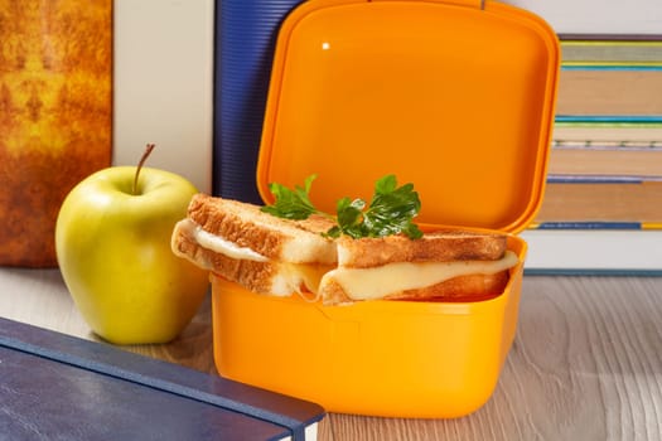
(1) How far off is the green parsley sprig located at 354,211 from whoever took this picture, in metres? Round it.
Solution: Approximately 0.83 metres
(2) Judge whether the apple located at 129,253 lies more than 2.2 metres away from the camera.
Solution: No
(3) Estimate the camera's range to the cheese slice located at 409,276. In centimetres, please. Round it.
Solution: Approximately 82 centimetres
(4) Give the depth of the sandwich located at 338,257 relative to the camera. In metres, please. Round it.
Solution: Approximately 0.81 metres
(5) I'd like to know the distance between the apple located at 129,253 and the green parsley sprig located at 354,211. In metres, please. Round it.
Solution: Approximately 0.13 metres
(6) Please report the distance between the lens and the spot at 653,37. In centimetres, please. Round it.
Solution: Approximately 100 centimetres
